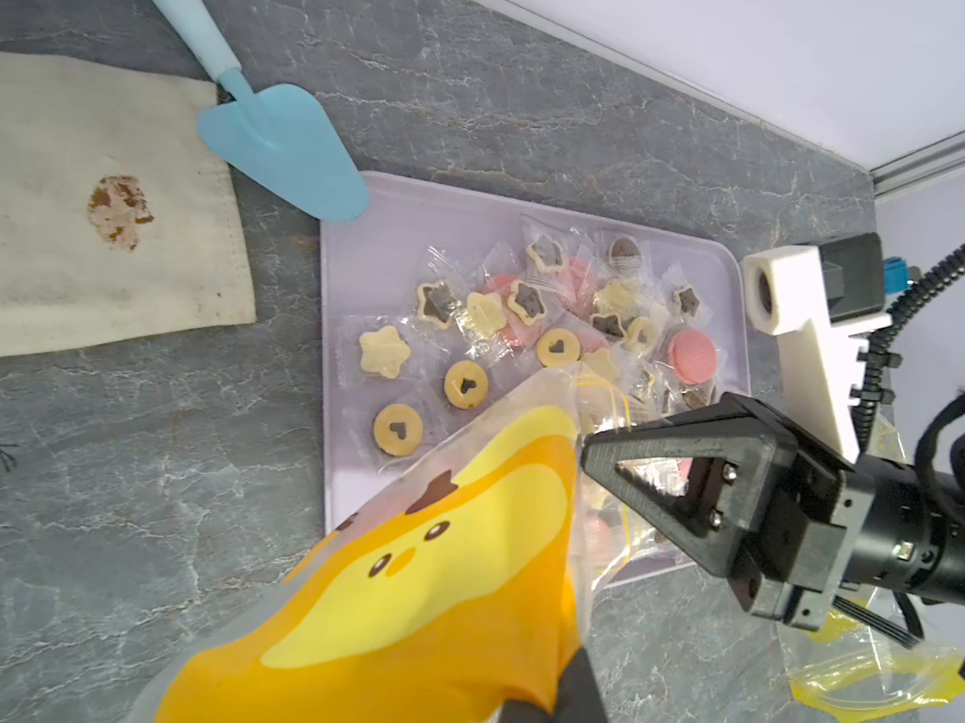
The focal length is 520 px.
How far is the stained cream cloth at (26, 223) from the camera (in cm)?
23.5
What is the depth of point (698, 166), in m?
0.51
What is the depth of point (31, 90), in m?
0.25
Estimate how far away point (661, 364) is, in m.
0.44
